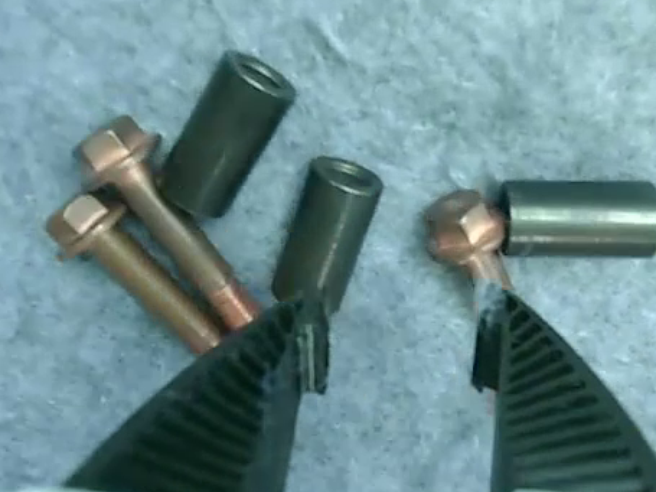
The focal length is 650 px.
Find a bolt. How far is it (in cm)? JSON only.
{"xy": [82, 225], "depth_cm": 14.7}
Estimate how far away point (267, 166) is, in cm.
15.8
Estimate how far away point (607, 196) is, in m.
0.146
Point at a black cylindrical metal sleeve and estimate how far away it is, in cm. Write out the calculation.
Position in the image: (245, 98)
Edges: (181, 206), (266, 64)
Size in pixels = √((266 − 181)² + (206 − 64)²) = 165 px
Real size ≈ 3.7 cm
Distance from the camera = focal length × real size / size in pixels = 650 × 3.7 / 165 = 14.6 cm
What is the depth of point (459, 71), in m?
0.148
